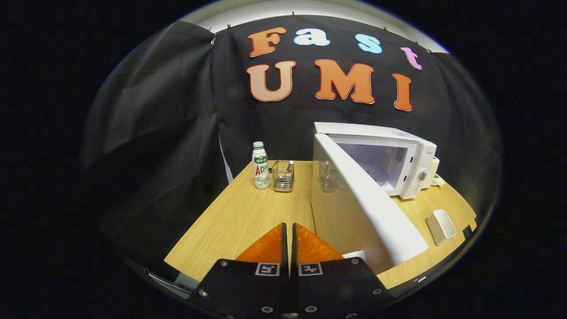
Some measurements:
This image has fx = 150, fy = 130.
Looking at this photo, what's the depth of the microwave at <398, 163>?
Its depth is about 0.388m.

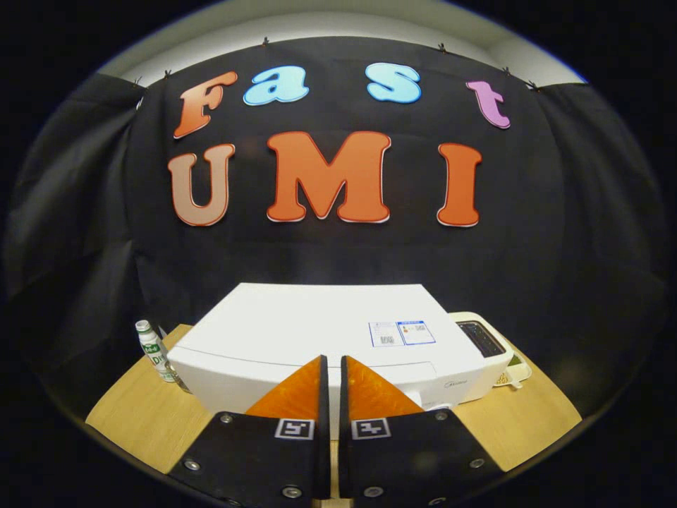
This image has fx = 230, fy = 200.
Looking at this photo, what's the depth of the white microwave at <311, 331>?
Its depth is about 0.284m.

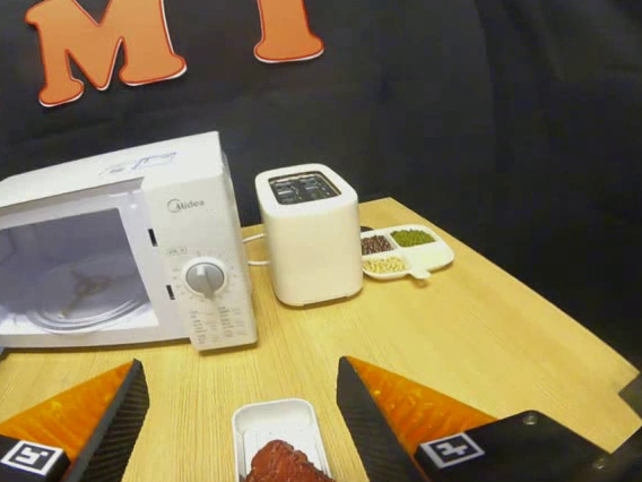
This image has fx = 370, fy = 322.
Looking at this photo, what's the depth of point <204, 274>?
Its depth is about 0.340m.

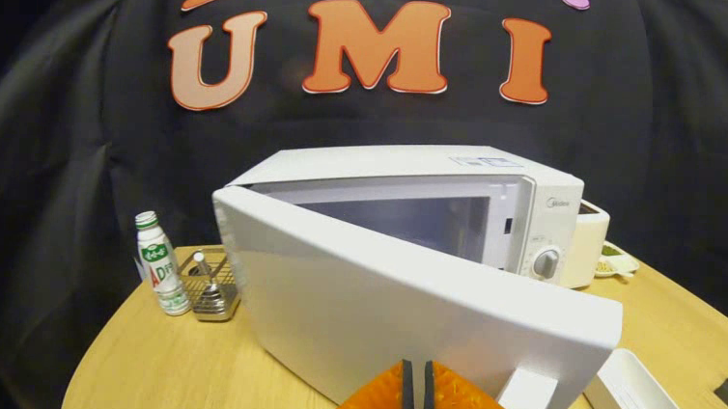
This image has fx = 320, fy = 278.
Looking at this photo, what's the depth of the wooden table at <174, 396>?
Its depth is about 0.273m.

